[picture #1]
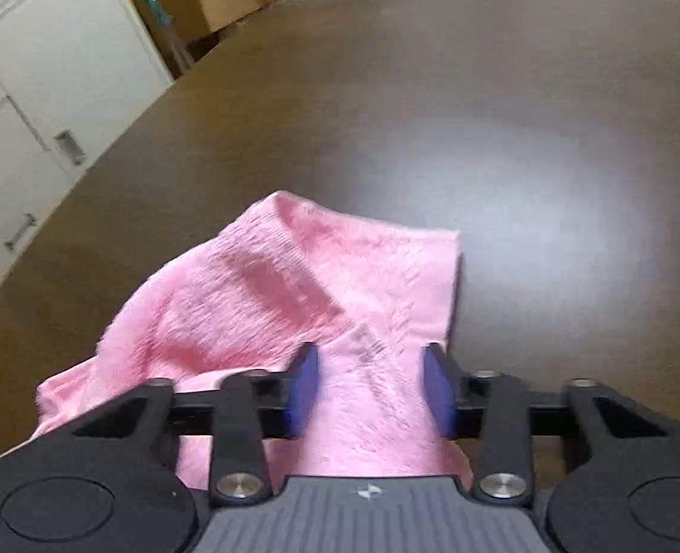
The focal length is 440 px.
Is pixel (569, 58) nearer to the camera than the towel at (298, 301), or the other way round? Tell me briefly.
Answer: It's the towel at (298, 301).
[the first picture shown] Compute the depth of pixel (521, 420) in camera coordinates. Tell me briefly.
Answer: Looks like 3.0 inches.
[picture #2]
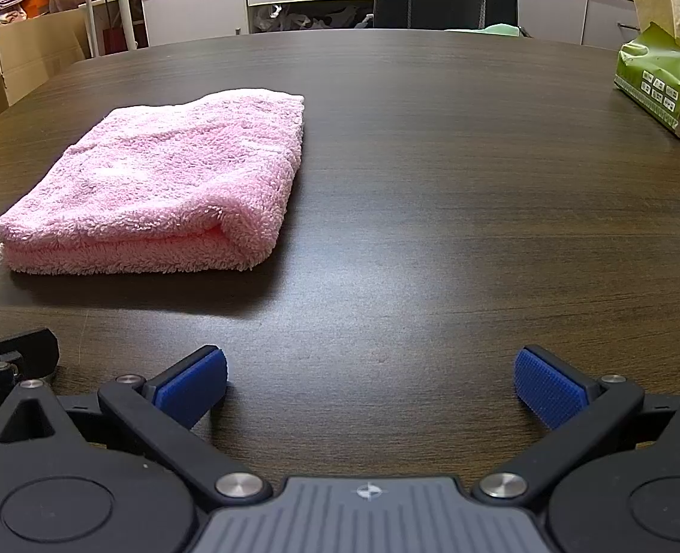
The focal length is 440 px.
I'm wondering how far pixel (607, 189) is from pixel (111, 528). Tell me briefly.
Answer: About 11.1 inches.
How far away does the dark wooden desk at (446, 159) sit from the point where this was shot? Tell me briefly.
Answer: Around 10.4 inches.
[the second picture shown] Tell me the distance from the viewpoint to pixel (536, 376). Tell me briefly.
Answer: Its depth is about 4.3 inches.
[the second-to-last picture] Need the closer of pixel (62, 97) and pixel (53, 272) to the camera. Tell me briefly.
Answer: Pixel (53, 272) is nearer.
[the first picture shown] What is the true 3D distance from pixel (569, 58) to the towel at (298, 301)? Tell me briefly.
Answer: 10.8 inches or so.
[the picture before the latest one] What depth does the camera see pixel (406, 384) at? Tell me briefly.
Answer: I'd say 5.7 inches.
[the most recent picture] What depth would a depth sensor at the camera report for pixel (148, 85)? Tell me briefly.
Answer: About 16.5 inches from the camera.
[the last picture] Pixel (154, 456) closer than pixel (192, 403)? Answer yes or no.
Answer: yes
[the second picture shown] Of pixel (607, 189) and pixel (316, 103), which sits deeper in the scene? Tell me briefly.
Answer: Pixel (316, 103), by depth.
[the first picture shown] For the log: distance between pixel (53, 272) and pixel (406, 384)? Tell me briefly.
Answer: It comes to 12.1 inches.
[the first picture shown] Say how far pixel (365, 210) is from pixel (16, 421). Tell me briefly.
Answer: Roughly 10.5 inches.
